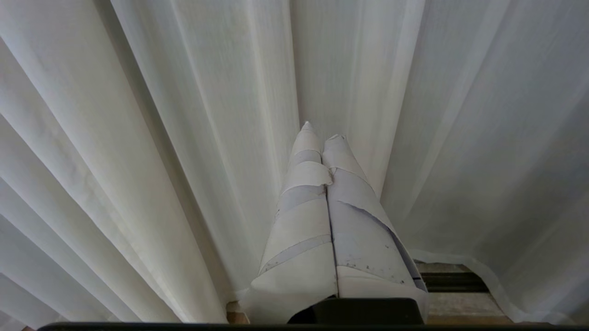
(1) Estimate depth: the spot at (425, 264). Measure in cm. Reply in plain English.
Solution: In camera coordinates, the spot at (425, 264) has a depth of 93.3 centimeters.
